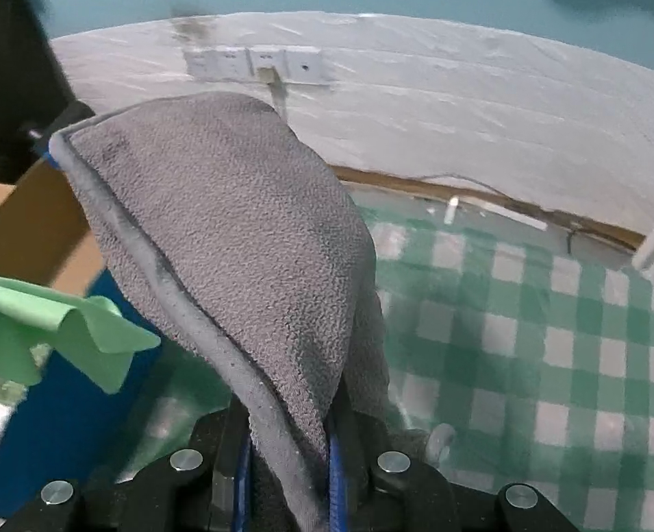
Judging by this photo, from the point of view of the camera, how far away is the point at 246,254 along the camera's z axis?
0.361ft

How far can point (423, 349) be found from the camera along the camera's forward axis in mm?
349

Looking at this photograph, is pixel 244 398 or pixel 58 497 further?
pixel 244 398

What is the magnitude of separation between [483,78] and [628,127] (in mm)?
300

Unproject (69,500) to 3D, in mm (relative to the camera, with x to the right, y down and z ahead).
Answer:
(-47, 43, 58)

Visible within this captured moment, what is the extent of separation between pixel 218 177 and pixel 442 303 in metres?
0.286

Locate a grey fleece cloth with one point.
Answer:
(226, 242)

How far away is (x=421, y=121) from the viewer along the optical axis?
2.641 ft

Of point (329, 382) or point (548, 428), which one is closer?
point (329, 382)

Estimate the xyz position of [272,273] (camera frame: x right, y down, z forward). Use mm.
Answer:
(-14, 2, 107)

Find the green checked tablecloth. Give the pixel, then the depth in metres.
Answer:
(582, 352), 0.328 metres

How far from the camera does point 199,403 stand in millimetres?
316

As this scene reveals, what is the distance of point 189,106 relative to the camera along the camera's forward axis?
0.144m

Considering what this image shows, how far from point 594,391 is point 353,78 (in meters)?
0.695

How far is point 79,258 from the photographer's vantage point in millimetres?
434

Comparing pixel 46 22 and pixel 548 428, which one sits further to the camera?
pixel 46 22

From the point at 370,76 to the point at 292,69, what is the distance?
0.533 feet

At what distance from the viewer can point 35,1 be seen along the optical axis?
2.567 ft

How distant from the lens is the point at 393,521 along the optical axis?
67mm
